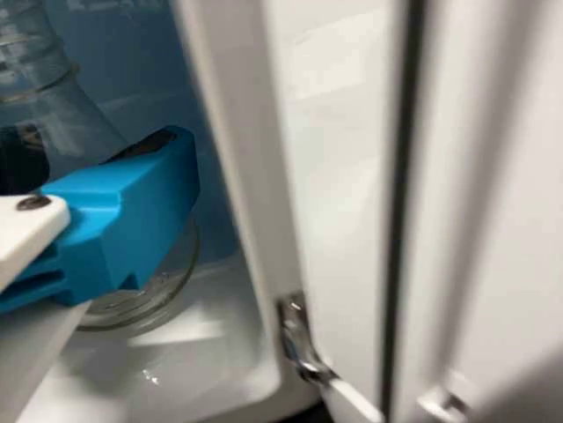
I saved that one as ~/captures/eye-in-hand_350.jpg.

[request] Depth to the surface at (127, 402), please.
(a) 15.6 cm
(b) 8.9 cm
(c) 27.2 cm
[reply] (a)
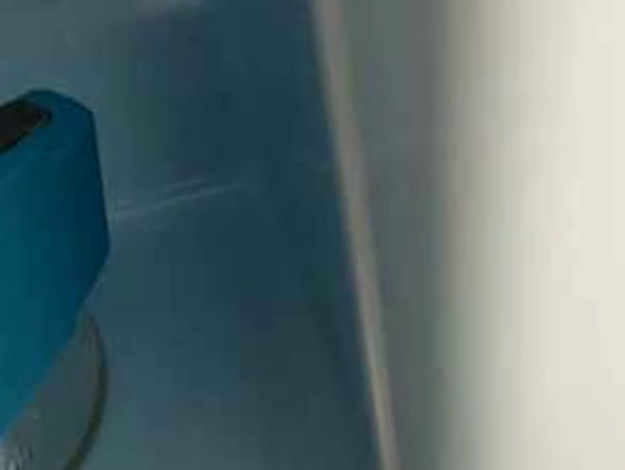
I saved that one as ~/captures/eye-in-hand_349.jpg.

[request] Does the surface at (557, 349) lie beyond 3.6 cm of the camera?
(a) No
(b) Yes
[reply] (b)
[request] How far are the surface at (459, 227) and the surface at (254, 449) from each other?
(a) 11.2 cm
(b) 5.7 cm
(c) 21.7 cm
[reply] (a)
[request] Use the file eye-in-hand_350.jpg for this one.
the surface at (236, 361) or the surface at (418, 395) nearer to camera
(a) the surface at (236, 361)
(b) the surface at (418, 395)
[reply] (b)
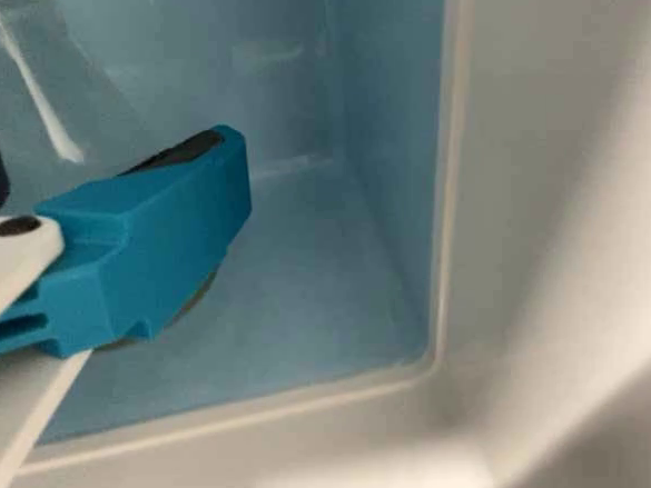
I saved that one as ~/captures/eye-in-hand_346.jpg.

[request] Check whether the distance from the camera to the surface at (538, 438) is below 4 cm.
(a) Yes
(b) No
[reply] (b)
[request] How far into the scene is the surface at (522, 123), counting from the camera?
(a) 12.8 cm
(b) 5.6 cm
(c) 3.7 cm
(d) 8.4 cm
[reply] (d)
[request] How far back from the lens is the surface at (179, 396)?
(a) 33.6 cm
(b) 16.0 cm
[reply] (b)
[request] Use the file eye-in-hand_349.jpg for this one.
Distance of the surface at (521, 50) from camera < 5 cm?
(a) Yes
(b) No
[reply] (b)
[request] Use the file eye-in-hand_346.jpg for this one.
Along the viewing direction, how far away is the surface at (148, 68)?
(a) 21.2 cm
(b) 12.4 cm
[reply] (a)
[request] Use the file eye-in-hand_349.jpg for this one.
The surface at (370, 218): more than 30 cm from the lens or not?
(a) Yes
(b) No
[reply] (b)
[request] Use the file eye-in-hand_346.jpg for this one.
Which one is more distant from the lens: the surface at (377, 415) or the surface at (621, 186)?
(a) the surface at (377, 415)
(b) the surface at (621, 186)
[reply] (a)
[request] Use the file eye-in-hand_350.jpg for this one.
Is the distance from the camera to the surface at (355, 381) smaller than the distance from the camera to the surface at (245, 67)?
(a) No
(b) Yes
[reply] (a)
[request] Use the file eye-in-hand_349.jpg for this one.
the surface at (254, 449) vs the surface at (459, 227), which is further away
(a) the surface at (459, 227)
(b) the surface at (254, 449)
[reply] (b)
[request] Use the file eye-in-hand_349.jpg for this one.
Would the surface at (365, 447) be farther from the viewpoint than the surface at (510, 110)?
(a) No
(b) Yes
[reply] (b)
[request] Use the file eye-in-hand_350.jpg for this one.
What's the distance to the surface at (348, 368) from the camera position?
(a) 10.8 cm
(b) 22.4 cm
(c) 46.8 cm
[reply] (a)
